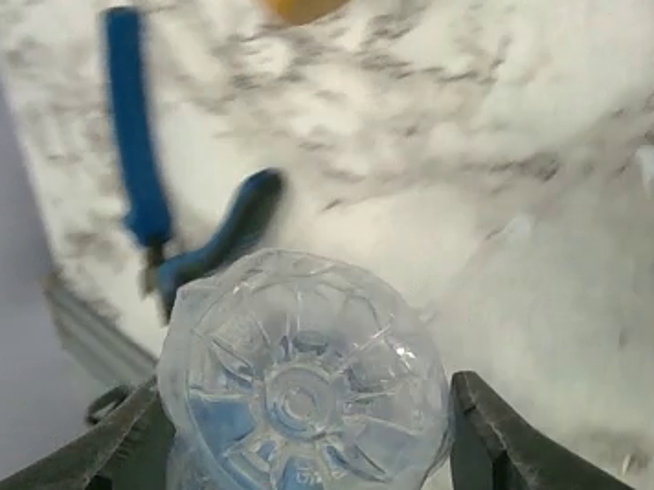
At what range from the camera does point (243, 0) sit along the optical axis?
24.9cm

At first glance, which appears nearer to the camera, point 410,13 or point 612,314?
point 612,314

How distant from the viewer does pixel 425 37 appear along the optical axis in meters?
0.189

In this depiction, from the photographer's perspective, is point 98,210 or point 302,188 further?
point 98,210

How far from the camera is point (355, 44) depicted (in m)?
0.212

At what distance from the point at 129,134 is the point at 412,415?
0.783 feet

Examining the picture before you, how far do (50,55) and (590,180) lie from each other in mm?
349

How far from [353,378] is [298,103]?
126 mm

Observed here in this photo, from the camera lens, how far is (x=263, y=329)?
144 mm

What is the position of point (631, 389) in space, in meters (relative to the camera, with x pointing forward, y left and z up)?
(0.171, -0.074, -0.036)

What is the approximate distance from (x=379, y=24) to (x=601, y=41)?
0.069 meters

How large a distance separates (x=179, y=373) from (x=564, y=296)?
9.8cm

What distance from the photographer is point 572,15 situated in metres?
0.153

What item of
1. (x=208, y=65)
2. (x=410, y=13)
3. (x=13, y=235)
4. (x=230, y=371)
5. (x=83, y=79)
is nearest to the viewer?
(x=230, y=371)

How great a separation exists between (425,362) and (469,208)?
6.3 cm

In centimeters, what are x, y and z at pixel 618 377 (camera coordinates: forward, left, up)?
(17.3, -7.2, -3.3)

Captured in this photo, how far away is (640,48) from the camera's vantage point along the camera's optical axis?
14.4 centimetres

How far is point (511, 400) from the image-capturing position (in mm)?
206

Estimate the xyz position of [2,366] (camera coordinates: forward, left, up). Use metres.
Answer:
(0.616, 0.276, -0.104)

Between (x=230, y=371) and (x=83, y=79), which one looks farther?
(x=83, y=79)

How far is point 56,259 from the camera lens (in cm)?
57.0

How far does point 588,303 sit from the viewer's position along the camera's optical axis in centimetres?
17.3

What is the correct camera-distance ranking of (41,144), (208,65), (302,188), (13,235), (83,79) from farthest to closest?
(13,235), (41,144), (83,79), (208,65), (302,188)
